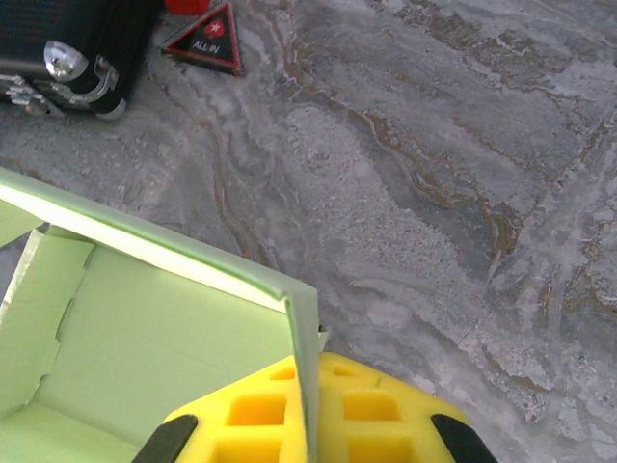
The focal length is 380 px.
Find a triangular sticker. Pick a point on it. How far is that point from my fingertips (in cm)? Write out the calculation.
Where the fingertips would meet: pixel (314, 374), depth ≈ 9.3 cm
Triangular sticker: pixel (206, 43), depth ≈ 27.3 cm
Forward = object depth − fingertip depth = 27.3 − 9.3 = 18.0 cm
Right of the fingertips ≈ -7.6 cm
Down from the fingertips ≈ -17.3 cm
Distance = √(forward² + right² + down²) = √(18.0² + (-7.6)² + (-17.3)²) = 26.1 cm
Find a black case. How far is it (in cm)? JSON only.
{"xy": [69, 52], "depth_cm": 21.2}
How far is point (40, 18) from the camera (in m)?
0.215
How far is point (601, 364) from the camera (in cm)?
20.2
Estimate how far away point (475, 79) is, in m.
0.255
